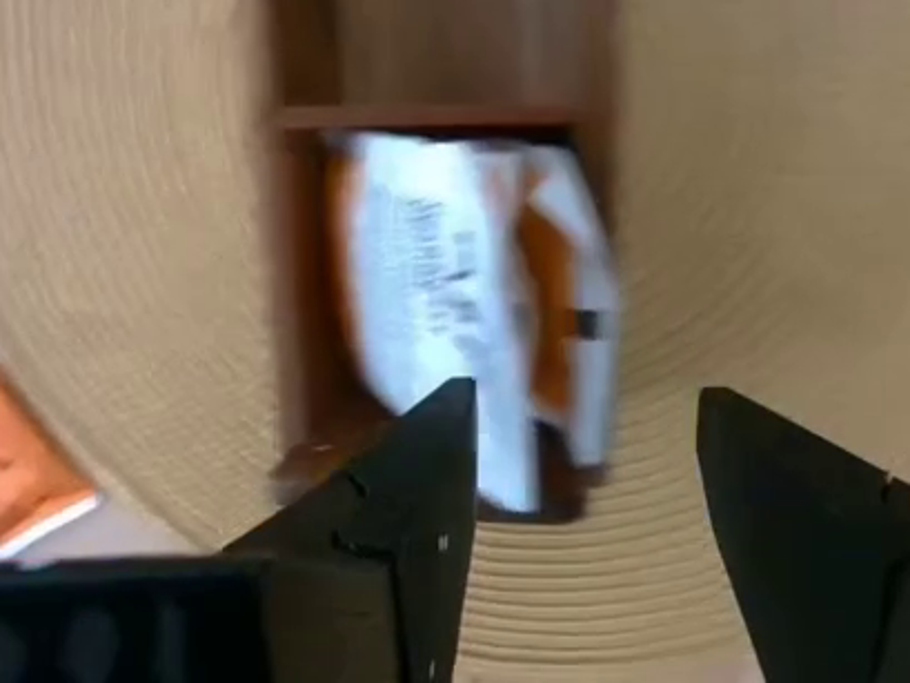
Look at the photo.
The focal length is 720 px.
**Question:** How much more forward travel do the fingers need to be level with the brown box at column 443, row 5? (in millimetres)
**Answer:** 105 millimetres.

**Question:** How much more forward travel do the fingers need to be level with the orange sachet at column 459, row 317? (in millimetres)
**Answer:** 24 millimetres.

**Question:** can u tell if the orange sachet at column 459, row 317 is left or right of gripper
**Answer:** Left.

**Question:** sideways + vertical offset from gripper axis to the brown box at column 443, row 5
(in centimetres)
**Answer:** Left 3.3 centimetres, up 6.1 centimetres.

